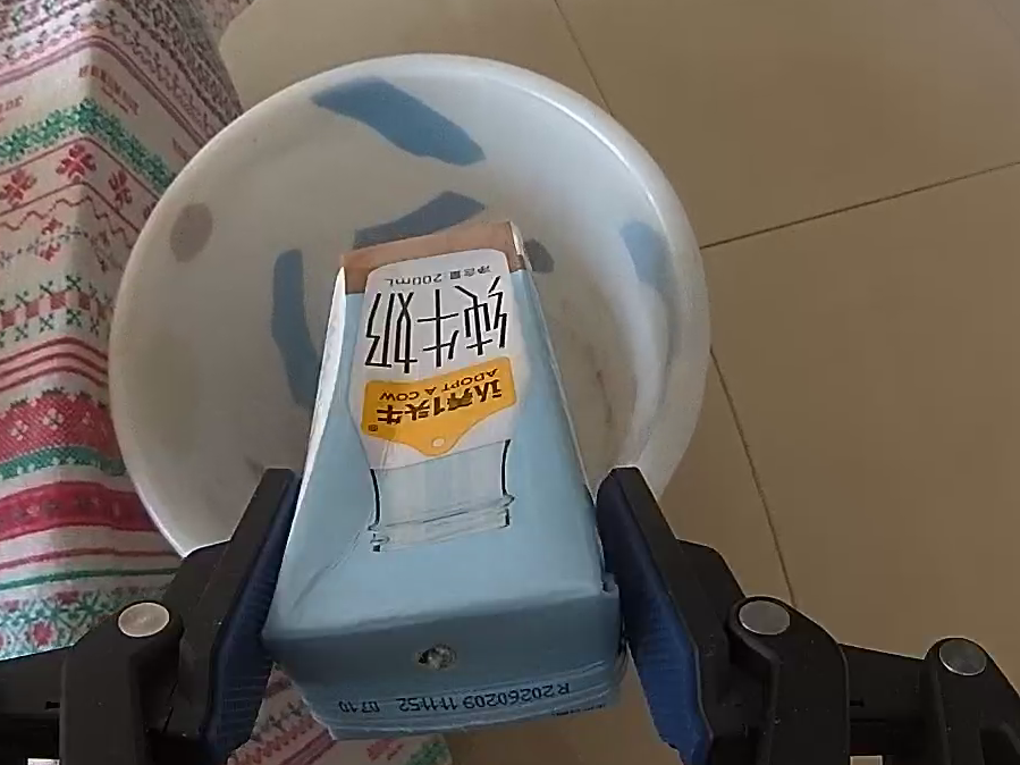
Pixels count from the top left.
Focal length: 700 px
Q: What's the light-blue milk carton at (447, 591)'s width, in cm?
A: 4.3 centimetres
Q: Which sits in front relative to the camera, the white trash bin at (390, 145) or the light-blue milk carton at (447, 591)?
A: The light-blue milk carton
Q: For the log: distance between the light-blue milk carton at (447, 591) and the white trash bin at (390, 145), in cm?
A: 20.3 centimetres
